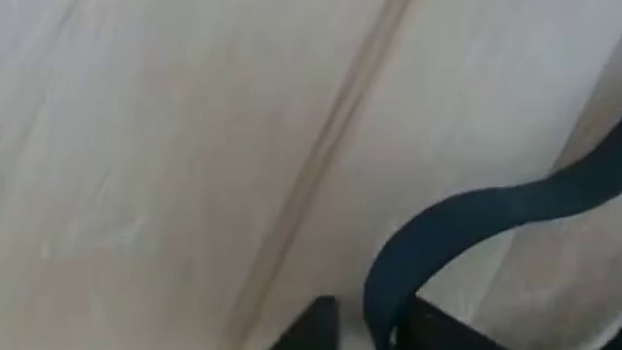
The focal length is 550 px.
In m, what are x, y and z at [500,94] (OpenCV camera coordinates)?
(0.037, -0.016, 0.110)

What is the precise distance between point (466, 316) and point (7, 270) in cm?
9.0

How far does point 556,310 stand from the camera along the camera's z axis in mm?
118

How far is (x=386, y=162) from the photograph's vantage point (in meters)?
0.107

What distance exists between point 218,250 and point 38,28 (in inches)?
1.95

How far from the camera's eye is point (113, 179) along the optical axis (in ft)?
0.326

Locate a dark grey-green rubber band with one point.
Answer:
(580, 196)

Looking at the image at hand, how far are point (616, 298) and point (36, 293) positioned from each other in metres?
0.120

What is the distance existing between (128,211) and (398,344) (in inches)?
2.17

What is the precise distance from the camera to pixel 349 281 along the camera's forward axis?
10.9 cm

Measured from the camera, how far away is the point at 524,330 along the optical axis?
0.384 ft

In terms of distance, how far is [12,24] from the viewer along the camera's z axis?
0.309 feet

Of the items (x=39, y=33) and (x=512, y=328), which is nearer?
(x=39, y=33)

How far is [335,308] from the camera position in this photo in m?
0.097

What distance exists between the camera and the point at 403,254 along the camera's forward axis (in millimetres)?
109

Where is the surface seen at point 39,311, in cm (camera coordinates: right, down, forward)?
(-5.0, 2.5, 10.0)
